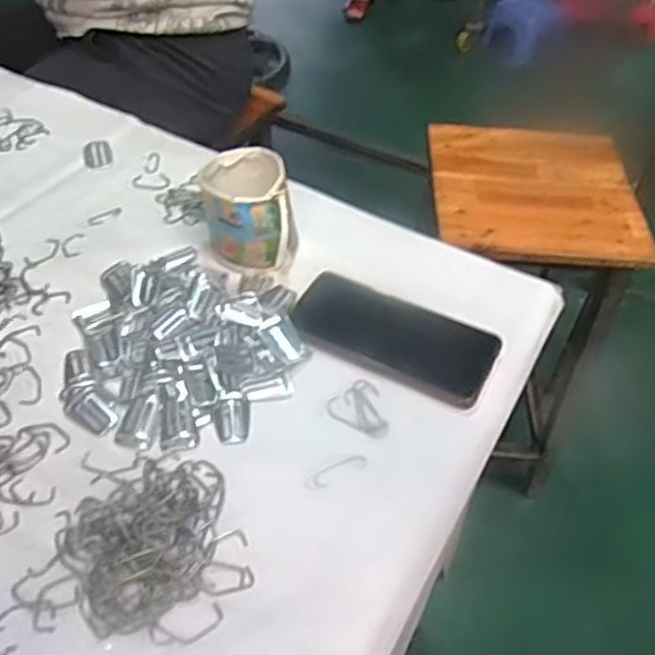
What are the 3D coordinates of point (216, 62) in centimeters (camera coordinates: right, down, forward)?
(-15.8, -37.6, 101.1)

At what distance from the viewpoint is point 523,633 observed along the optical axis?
114.8 centimetres

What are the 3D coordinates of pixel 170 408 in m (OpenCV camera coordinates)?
(-0.117, 0.060, 0.531)

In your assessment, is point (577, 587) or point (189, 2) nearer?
point (189, 2)

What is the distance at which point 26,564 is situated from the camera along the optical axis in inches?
17.70

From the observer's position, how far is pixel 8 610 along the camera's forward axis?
1.407 ft

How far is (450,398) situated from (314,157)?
3.811 feet

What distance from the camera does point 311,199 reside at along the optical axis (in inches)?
28.25

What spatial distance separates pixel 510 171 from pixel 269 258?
1.904 feet

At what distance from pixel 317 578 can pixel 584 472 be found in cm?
109.0

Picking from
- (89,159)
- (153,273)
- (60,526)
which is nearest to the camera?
(60,526)

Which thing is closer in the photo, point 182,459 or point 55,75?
point 182,459

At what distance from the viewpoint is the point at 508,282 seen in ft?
2.115

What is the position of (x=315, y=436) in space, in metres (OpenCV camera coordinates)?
(-0.009, 0.080, 0.528)

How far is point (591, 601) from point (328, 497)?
975mm

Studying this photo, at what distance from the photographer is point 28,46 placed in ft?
3.484

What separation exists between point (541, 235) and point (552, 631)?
2.131ft

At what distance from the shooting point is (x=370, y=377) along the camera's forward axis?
56.4 cm

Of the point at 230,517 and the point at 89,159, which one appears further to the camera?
the point at 89,159

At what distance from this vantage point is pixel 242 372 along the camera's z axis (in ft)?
1.832

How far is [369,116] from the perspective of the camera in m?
2.459

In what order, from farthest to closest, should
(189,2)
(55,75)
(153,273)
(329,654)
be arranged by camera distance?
1. (55,75)
2. (189,2)
3. (153,273)
4. (329,654)

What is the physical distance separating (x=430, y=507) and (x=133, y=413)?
0.740 ft
